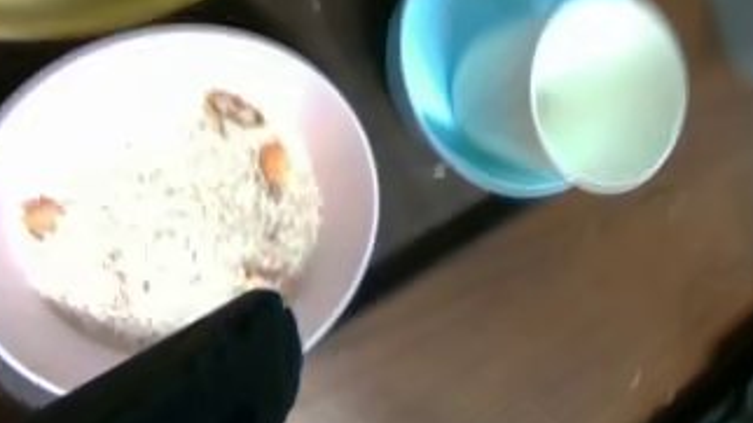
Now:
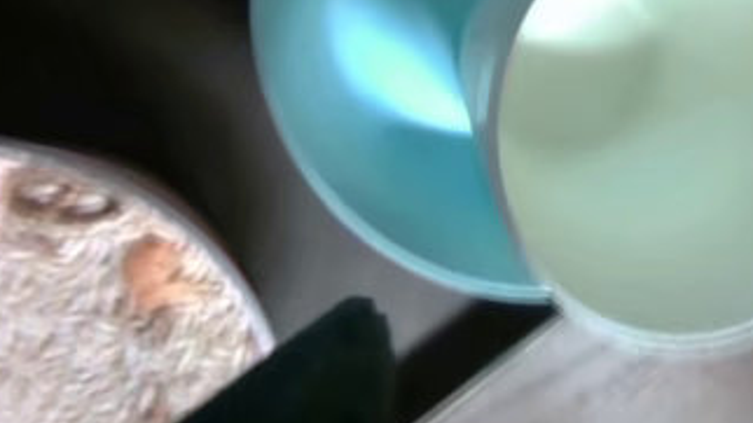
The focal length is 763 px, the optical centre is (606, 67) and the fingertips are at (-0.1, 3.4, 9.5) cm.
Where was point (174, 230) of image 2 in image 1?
[289, 143]
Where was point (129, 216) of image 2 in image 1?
[266, 129]
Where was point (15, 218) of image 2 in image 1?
[209, 117]
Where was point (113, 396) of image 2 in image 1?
[253, 222]
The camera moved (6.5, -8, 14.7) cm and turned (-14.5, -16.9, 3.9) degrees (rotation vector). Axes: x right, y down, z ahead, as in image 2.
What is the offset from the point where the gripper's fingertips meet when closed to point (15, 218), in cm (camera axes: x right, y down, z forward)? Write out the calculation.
In image 1: (209, 117)
Lens distortion: small
Without the rotation = (209, 117) rotated by (14.5, 16.9, -3.9) degrees = (459, -57)
Disparity in x = 459 − 15 = 444 px
Pixels from centre = 459 − 606 = -147 px
Depth = (focal length × move right − pixels from centre × move ahead) / disparity = (763 × 6.5 − (-147) × 14.7) / 444 = (4959.5 − (-2160.9)) / 444 = 7120.4 / 444 = 16.0 cm
Right of the camera ≈ -12.6 cm
Down from the camera ≈ 3.2 cm
From the fingertips = (right, down, depth) − fingertips = (-12.6, 3.2, 16.0) − (-0.1, 3.4, 9.5) = (-12.5, -0.2, 6.5) cm
Between the fingers? no
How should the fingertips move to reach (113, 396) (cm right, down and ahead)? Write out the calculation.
In image 1: (253, 222)
Lens distortion: small
Without the rotation = (253, 222) rotated by (14.5, 16.9, -3.9) degrees = (508, 35)
Disparity in x = 508 − 113 = 395 px
Pixels from centre = 508 − 606 = -98 px
Depth = (focal length × move right − pixels from centre × move ahead) / disparity = (763 × 6.5 − (-98) × 14.7) / 395 = (4959.5 − (-1440.6)) / 395 = 6400.1 / 395 = 16.2 cm
Right of the camera ≈ -10.6 cm
Down from the camera ≈ 7.1 cm
From the fingertips = (right, down, depth) − fingertips = (-10.6, 7.1, 16.2) − (-0.1, 3.4, 9.5) = (-10.5, 3.7, 6.7) cm
Between the fingers? no
